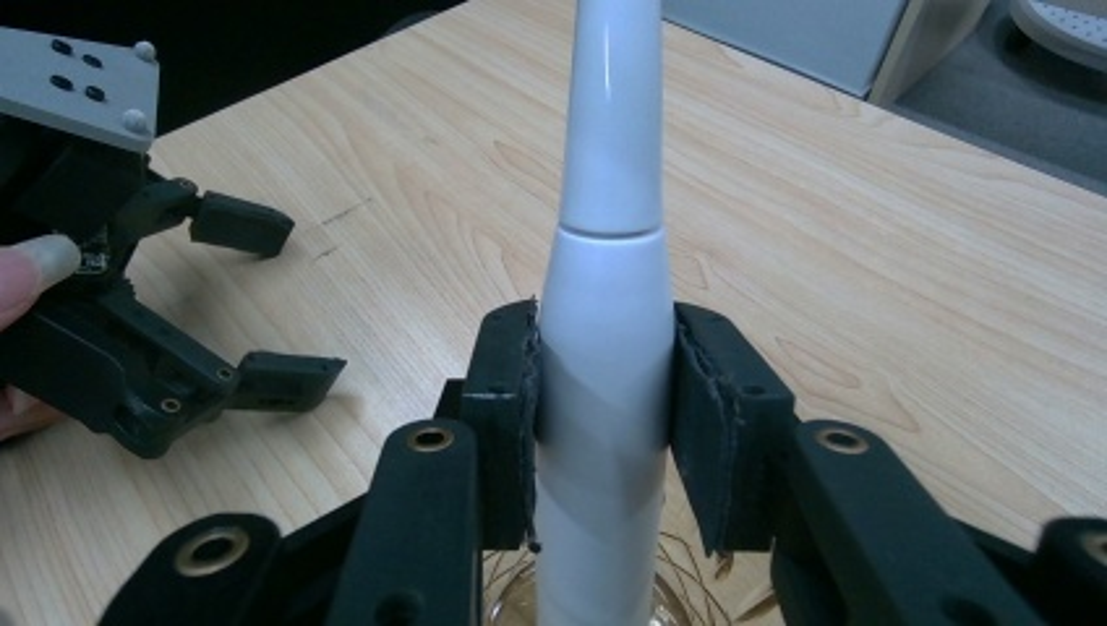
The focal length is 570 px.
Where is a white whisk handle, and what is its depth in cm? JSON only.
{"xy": [607, 324], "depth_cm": 8.7}
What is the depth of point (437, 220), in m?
0.29
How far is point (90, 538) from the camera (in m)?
0.20
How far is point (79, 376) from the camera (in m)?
0.17
